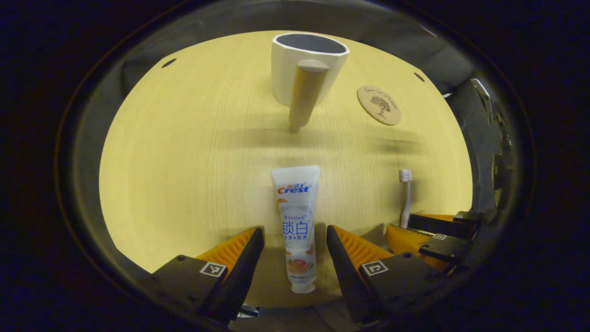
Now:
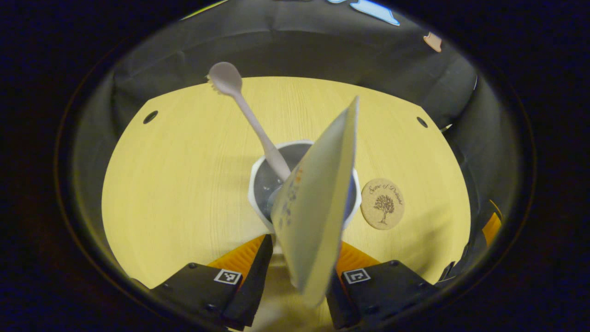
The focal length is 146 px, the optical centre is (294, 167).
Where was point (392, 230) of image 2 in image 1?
[392, 128]
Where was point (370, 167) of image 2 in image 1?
[365, 80]
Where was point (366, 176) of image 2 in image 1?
[361, 82]
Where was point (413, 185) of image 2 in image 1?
[407, 106]
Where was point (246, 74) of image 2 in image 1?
[255, 27]
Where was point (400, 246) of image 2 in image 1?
[403, 148]
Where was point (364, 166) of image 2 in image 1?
[360, 77]
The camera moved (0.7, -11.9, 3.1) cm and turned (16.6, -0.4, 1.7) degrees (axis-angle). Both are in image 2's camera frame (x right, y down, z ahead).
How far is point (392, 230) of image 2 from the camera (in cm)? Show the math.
Same point in image 1: (392, 128)
Lens distortion: too large to triangulate
Depth by eye ≈ 15.7 cm
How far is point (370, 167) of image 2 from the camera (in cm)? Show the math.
Same point in image 1: (365, 80)
Lens distortion: too large to triangulate
Depth by eye ≈ 20.6 cm
